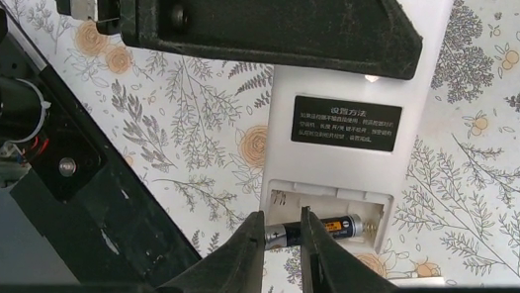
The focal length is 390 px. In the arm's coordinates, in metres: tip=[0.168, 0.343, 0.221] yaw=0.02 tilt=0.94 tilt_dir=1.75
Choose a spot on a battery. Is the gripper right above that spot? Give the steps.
Battery: pixel (346, 226)
Where the gripper would land: (287, 218)
Gap right in the picture ≈ 0.023 m
Gap up in the picture ≈ -0.002 m
Picture right, in the arm's axes = (cos(yaw), sin(yaw)) = (cos(0.02), sin(0.02)) = (1.000, 0.020)
Picture up, in the arm's axes = (-sin(yaw), cos(yaw)) = (-0.020, 1.000)
Move = gap right × picture right + gap up × picture up = 0.023 × (1.000, 0.020) + (-0.002) × (-0.020, 1.000) = (0.023, -0.002) m
New position = tip + move = (0.168, 0.343) + (0.023, -0.002) = (0.191, 0.341) m
Length of the move = √(0.023² + (-0.002)²) = 0.023 m
Lined up (within 0.02 m)? 0.023 ≥ 0.02, so no
